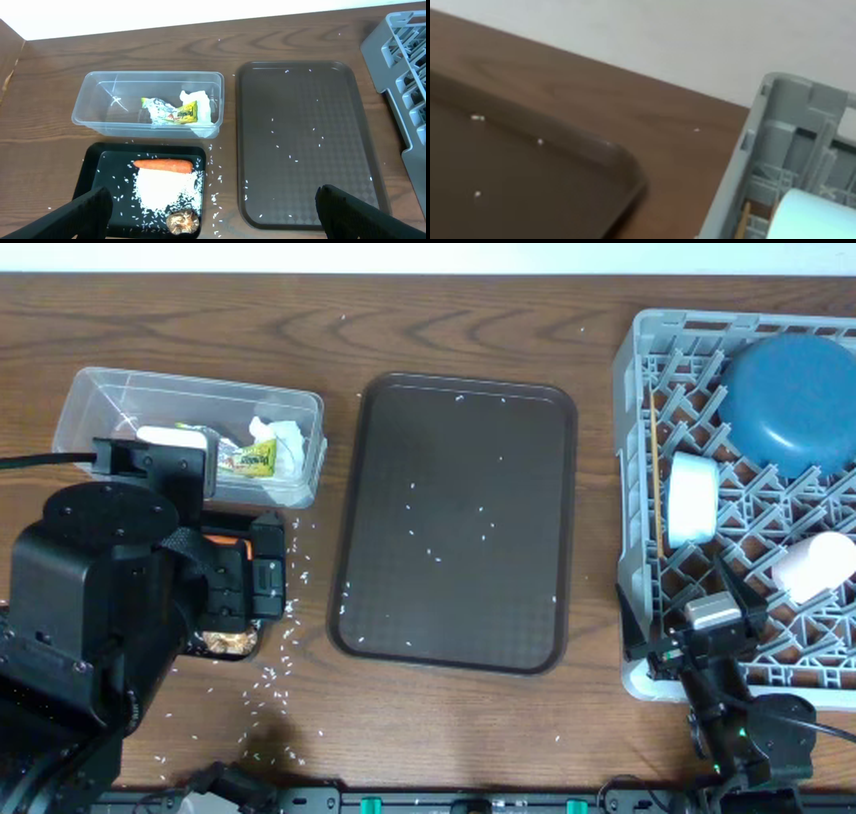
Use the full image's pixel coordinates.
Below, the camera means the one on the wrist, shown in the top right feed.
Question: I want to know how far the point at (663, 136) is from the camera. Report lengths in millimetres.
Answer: The distance from the camera to the point at (663, 136) is 519 millimetres.

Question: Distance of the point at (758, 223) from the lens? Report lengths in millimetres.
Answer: The point at (758, 223) has a depth from the camera of 395 millimetres.

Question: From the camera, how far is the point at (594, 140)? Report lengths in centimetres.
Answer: The point at (594, 140) sits 46 centimetres from the camera.

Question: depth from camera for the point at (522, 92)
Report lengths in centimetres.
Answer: Looking through the camera, the point at (522, 92) is about 54 centimetres away.

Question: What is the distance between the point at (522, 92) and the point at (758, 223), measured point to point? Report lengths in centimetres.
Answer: The actual distance between the point at (522, 92) and the point at (758, 223) is close to 28 centimetres.

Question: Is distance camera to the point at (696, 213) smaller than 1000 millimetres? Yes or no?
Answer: yes

